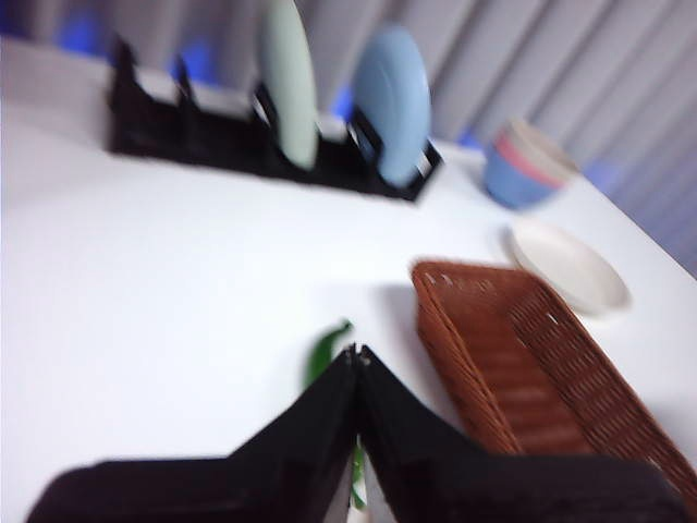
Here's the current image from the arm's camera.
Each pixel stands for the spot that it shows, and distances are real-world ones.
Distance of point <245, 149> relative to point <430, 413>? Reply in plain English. ~52.8 cm
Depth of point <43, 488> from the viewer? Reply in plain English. It's roughly 26.9 cm from the lens.
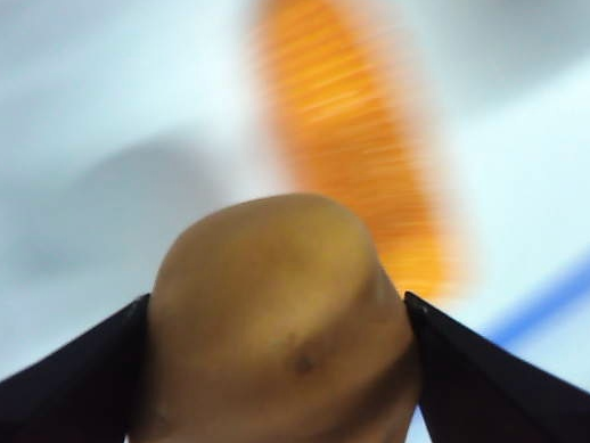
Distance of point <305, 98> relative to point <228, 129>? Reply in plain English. ~3.2 cm
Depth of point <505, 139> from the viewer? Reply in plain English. It's roughly 22.5 cm from the lens.
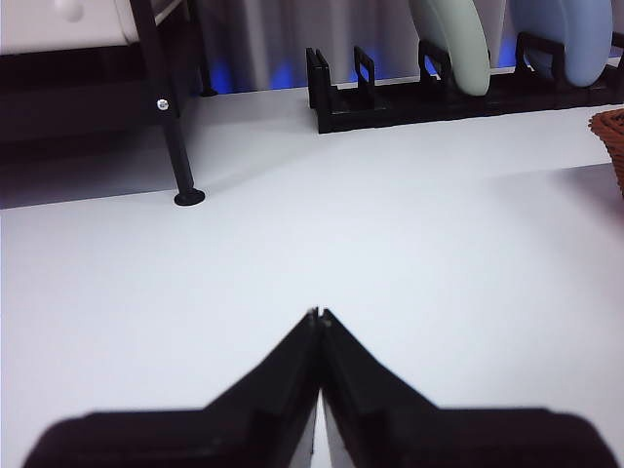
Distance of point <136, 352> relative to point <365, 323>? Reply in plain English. ~14.0 cm
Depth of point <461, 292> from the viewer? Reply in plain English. It's roughly 29.5 cm from the lens.
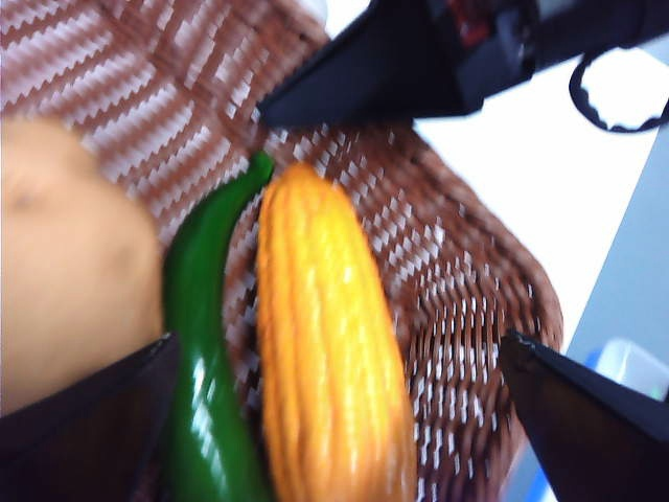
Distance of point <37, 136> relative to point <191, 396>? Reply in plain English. ~9.1 cm
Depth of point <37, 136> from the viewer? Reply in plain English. It's roughly 13.7 cm from the lens.
